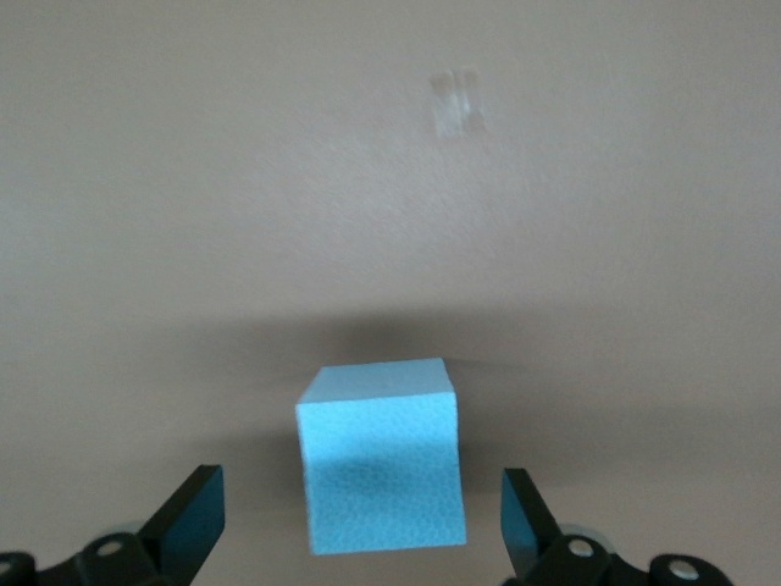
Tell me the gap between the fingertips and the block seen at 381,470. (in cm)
It's 0.6 centimetres.

